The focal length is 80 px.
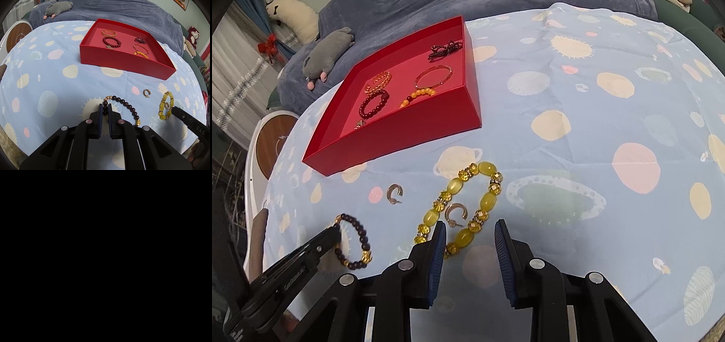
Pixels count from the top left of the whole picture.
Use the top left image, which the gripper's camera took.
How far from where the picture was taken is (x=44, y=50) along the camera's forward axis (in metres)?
0.173

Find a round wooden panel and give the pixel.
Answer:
(18,38)

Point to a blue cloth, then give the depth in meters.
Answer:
[52, 81], 0.133 meters

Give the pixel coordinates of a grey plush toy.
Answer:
(57,9)

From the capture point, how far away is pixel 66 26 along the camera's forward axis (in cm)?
27.4

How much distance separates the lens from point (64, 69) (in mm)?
151

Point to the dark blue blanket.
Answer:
(131, 11)

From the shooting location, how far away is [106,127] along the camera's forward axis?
0.366 feet

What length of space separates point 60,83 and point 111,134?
12.3cm

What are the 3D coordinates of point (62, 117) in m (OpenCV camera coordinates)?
(-0.067, 0.051, 0.107)

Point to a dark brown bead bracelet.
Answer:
(124, 104)

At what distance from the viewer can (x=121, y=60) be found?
0.150m

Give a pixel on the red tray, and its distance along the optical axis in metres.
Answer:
(118, 61), 0.153 metres

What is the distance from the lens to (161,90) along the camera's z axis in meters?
0.170

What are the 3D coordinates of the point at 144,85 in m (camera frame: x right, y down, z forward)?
(0.090, 0.001, 0.167)

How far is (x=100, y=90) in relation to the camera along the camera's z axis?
0.467 ft

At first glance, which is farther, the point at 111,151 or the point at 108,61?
the point at 108,61

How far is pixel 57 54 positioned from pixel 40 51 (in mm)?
75

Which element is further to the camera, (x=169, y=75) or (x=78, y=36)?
(x=78, y=36)

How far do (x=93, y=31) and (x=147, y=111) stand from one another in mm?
269

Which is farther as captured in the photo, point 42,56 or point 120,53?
point 42,56

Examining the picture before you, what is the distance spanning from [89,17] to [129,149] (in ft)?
3.081

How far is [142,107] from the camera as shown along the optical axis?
0.139m
